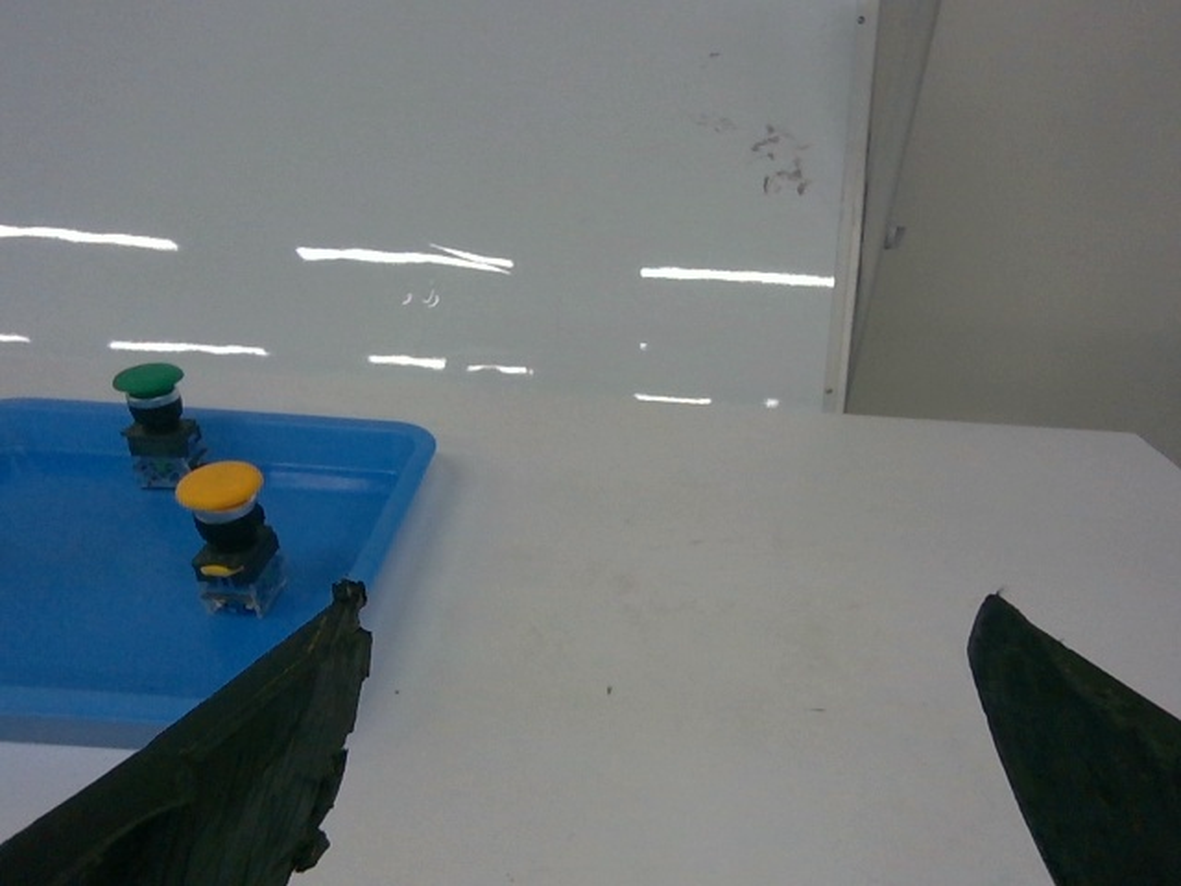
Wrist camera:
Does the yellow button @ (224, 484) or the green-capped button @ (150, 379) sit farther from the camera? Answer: green-capped button
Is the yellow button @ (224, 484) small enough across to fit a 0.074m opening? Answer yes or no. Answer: yes
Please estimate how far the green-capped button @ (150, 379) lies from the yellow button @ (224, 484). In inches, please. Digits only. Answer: 5.7
